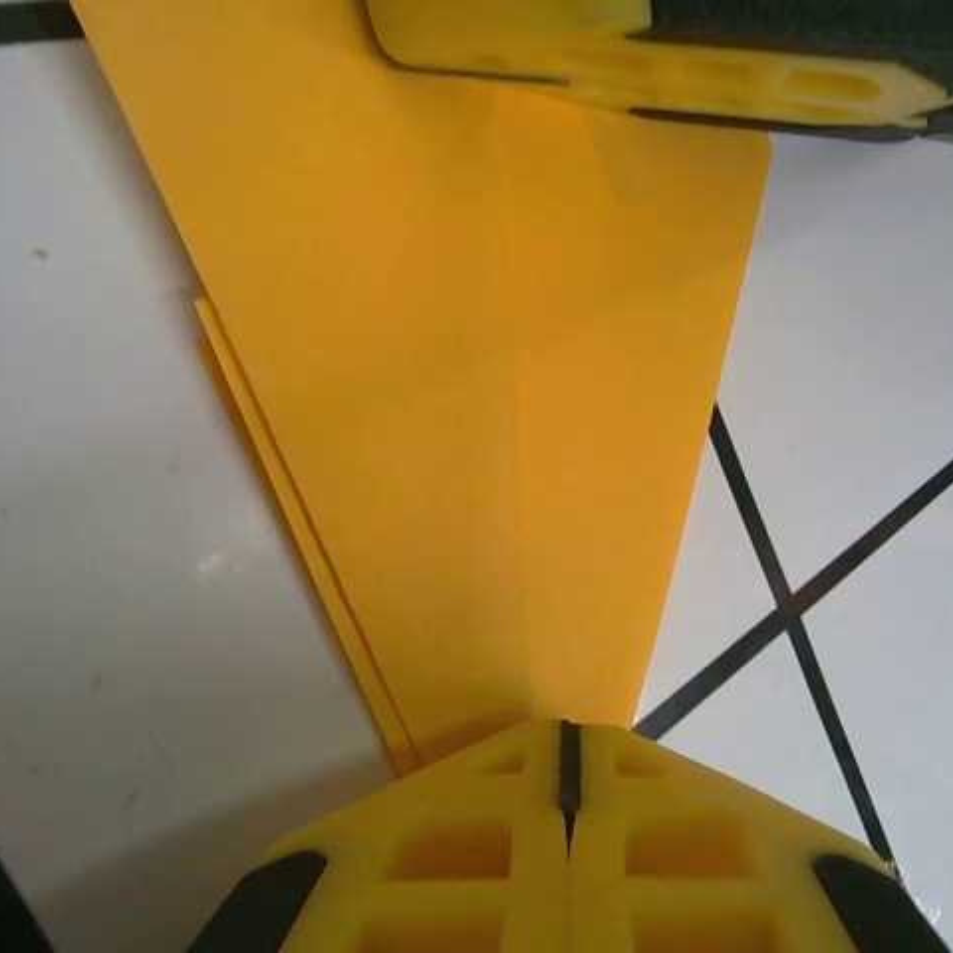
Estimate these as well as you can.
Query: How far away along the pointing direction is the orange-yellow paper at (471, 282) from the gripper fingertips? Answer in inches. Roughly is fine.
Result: Roughly 1 inch.
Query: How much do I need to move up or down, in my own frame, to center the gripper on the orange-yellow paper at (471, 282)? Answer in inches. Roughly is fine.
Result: Up 2 inches.
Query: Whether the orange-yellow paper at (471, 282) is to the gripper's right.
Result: No.
